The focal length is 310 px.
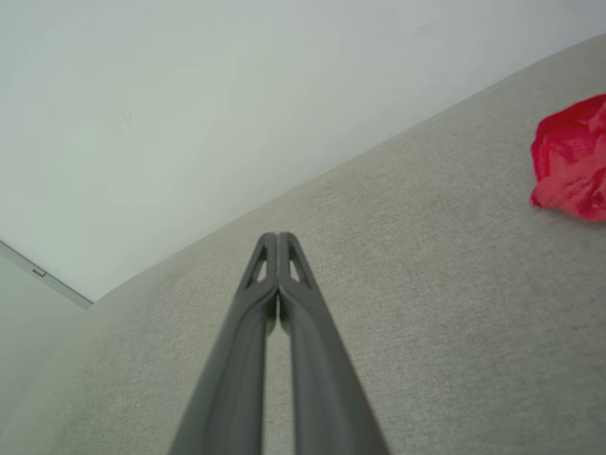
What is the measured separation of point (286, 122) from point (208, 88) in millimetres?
166

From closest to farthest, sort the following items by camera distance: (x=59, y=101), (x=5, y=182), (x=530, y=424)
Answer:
(x=530, y=424)
(x=59, y=101)
(x=5, y=182)

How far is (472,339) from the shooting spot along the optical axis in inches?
7.62

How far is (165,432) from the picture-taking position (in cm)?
26.5

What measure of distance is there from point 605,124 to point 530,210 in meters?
0.071

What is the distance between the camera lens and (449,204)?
0.919ft

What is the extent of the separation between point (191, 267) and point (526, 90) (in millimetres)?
492

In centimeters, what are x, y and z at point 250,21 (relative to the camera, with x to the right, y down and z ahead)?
(-8.9, -35.4, 51.2)

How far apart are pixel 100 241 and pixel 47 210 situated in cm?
15.5

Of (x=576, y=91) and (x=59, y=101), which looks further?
(x=59, y=101)

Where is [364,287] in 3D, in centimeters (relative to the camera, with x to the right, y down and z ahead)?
(5.0, 5.0, 26.1)

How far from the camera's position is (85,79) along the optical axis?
1.852 feet

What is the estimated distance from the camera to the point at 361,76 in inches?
22.23

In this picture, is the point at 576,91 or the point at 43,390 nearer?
the point at 576,91

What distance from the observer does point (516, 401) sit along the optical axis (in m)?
0.165

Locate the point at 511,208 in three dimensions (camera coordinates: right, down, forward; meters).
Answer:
(0.157, -0.014, 0.244)

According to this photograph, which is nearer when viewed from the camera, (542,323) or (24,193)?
(542,323)

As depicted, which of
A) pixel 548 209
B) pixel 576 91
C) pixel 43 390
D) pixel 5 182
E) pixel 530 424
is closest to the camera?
pixel 530 424

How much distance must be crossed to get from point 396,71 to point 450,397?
0.540 metres

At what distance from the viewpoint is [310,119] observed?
0.611 metres

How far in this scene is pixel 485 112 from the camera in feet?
1.186

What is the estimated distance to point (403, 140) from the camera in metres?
0.424

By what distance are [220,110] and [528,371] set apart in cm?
60.3
